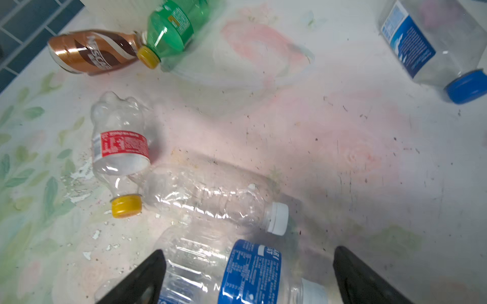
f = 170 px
1. If a depth cutoff kept only the closer of the green bottle at pixel [171, 26] and the blue-labelled bottle at pixel [249, 273], would the green bottle at pixel [171, 26] be kept?
No
2. Someone behind the camera has a finger on the red-labelled bottle at pixel [120, 147]. Should I tell them to slide it right or left to reach the unlabelled white-capped bottle at pixel [210, 200]?
Right
3. To move the view from the blue-labelled bottle at pixel [249, 273] over to the red-labelled bottle at pixel [120, 147], should the frame pan right or left?
Left
4. Suppose the unlabelled white-capped bottle at pixel [210, 200] was the goal and the gripper had been traveling to the left as the camera sees it. Has it stopped short or overshot?
Stopped short
5. Does reaching the blue-labelled bottle at pixel [249, 273] with the camera take a longer move than reaching the unlabelled white-capped bottle at pixel [210, 200]?
No
6. If the photo is rotated 180 degrees, on which side of the blue-labelled bottle at pixel [249, 273] does the green bottle at pixel [171, 26] appear, left or right?
Right
